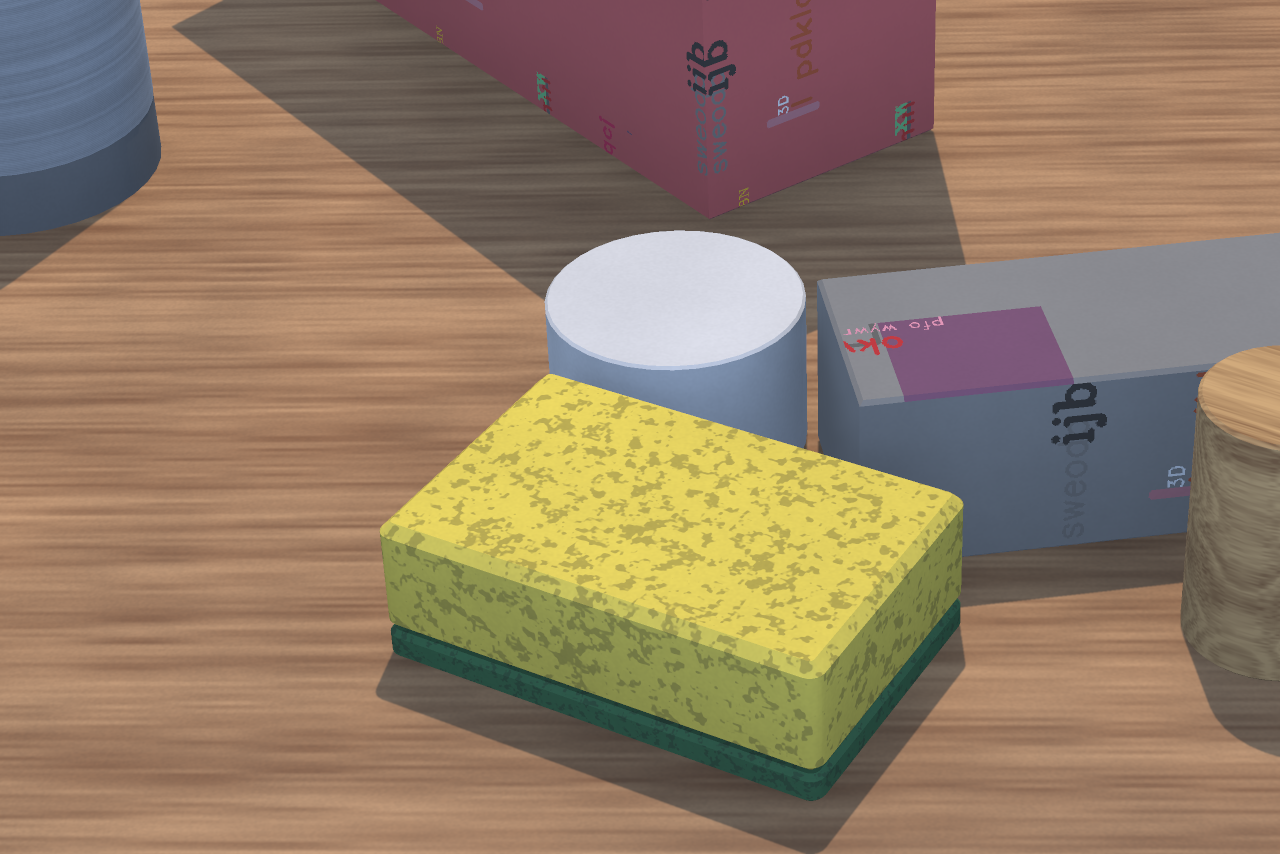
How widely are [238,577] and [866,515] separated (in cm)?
12.1

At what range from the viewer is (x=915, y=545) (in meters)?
0.502

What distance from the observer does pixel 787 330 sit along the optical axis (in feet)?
1.814

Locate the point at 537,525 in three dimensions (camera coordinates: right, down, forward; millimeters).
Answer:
(-18, 17, 510)

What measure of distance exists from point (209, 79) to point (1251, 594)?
12.47 inches

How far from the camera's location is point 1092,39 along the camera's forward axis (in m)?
0.713

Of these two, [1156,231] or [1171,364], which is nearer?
[1171,364]

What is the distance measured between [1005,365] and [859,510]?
0.140ft

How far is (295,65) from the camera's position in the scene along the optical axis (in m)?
0.719

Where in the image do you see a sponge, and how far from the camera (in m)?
(677, 582), 0.495 m

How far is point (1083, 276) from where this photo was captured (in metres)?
0.554

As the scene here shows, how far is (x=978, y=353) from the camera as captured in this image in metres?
0.534

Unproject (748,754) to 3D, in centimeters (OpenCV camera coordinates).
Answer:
(1.8, 5.5, 49.4)

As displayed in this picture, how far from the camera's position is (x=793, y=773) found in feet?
1.607

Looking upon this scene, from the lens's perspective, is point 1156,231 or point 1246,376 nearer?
point 1246,376

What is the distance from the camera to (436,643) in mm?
521

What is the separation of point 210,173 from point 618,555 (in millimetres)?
213

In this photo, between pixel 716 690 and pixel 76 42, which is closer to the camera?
pixel 716 690
